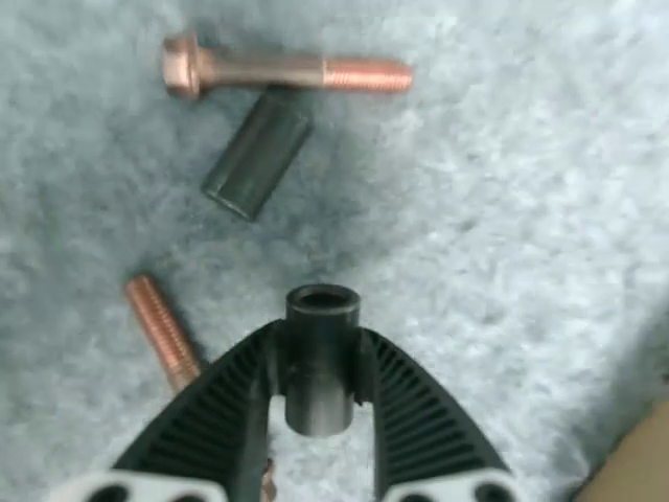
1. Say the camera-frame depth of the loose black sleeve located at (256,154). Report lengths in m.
The camera is 0.132 metres from the loose black sleeve located at (256,154).
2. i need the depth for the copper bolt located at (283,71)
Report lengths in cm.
The camera is 13.8 centimetres from the copper bolt located at (283,71).
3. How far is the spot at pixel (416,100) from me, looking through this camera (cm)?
It's roughly 15.6 centimetres from the lens.
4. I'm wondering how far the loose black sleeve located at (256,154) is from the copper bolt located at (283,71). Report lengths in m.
It's about 0.027 metres.
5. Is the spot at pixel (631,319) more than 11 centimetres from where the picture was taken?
yes
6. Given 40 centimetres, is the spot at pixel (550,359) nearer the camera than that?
yes
